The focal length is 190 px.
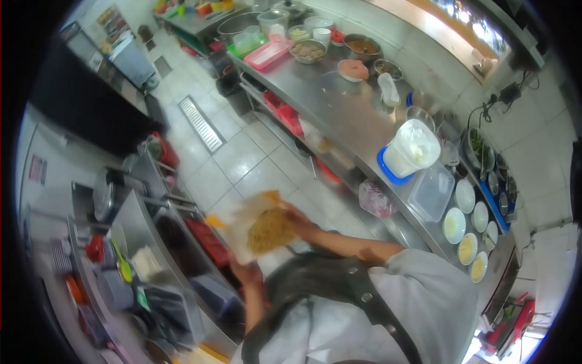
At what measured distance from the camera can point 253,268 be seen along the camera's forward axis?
1.635ft

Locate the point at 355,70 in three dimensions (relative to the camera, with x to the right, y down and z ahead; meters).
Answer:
(0.262, -0.553, 0.757)

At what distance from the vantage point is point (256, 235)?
1.795 feet

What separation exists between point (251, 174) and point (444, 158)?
152.6 cm

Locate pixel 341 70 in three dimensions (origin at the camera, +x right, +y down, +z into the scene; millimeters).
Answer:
(195, -555, 775)

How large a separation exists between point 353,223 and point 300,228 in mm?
1033

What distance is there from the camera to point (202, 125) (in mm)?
1861

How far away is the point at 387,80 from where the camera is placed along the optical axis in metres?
0.716

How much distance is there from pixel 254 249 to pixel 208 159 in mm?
1509

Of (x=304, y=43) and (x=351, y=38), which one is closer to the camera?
(x=351, y=38)

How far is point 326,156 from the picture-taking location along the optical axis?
106.0 cm

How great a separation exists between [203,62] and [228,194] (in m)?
1.509

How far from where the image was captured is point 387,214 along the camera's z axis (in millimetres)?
926

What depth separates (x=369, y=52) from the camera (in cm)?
80.3

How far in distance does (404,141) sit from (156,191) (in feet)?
4.896

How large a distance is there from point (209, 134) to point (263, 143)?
66.8cm

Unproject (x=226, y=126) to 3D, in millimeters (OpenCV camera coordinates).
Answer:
(-788, -606, 1789)

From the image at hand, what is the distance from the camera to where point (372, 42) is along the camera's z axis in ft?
2.511

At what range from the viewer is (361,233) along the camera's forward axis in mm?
1355
